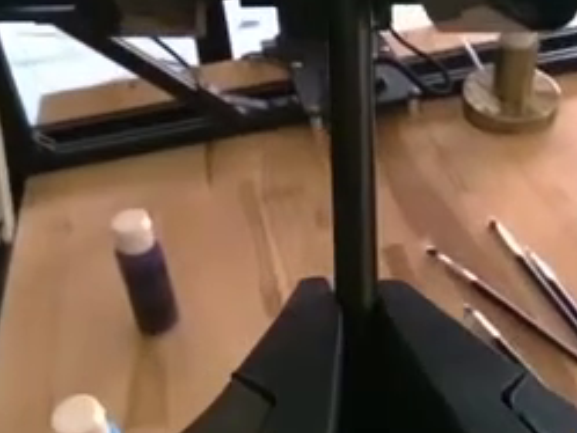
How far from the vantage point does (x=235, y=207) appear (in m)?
0.697

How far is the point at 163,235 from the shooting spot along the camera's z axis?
677 millimetres

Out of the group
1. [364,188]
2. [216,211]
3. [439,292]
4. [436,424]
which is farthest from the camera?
[216,211]

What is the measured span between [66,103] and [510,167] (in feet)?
1.689

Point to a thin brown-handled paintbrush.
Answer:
(339, 38)

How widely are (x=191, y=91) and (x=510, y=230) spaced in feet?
1.124

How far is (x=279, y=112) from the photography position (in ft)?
2.599

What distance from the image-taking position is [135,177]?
759mm

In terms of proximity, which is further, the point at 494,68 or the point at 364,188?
the point at 494,68

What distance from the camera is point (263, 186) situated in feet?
2.357

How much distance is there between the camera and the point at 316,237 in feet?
2.131

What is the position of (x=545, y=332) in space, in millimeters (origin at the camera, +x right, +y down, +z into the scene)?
(183, 82, 536)

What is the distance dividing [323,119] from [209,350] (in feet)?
1.050

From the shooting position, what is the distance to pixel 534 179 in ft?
2.225

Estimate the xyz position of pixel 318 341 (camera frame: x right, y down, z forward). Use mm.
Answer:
(3, 14, 83)

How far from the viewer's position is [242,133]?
2.616ft

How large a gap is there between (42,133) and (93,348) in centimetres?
32.6

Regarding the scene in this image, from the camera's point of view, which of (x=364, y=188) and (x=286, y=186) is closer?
(x=364, y=188)
